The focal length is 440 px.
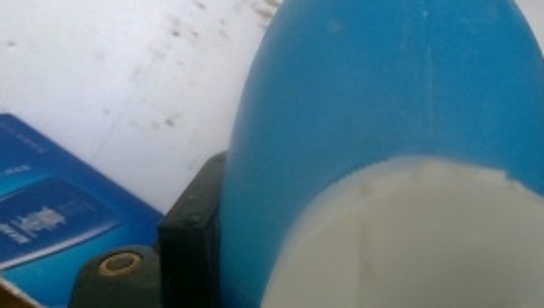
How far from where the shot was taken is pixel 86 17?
0.401m

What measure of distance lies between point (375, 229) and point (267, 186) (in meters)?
0.026

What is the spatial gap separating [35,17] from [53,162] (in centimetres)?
12.9

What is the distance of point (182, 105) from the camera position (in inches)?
15.65

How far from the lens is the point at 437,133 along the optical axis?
0.229ft

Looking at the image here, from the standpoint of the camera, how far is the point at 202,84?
0.391m

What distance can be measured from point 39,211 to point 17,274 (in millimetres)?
68

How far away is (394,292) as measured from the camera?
0.187 feet

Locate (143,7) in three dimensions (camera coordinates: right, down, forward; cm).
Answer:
(-10.8, -12.5, 39.0)

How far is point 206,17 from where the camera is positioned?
38.0 cm

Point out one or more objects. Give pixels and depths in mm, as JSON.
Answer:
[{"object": "bottle", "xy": [396, 88], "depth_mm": 73}, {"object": "duller white plastic cap", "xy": [439, 280], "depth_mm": 57}]

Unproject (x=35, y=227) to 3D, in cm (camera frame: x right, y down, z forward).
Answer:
(-15.3, 4.8, 30.9)

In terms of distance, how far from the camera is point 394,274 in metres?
0.058

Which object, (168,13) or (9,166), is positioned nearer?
(9,166)

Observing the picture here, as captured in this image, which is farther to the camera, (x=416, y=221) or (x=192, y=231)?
(x=192, y=231)

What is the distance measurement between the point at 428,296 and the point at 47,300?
260mm

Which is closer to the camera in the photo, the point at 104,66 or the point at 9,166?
the point at 9,166

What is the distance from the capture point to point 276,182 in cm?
8.0
